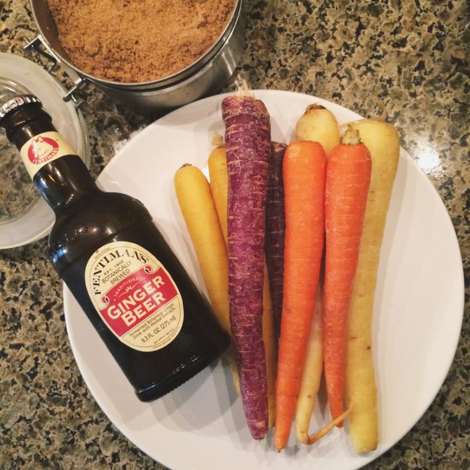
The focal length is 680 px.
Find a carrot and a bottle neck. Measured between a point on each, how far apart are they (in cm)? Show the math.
Carrot: at (248, 246), depth ~ 41.1 cm
Bottle neck: at (55, 172), depth ~ 39.5 cm
Gap across the image ~ 12.0 cm
Depth gap = 41.1 - 39.5 = 1.6 cm
Total distance = sqrt(gap across the image**2 + depth gap**2) = sqrt(12.0**2 + 1.6**2) = 12.1 cm
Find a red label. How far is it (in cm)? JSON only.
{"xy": [134, 295], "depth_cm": 39.1}
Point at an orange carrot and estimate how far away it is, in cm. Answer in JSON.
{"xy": [298, 272], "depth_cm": 41.8}
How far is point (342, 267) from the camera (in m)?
0.413
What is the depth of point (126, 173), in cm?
45.4
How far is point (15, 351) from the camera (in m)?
0.490
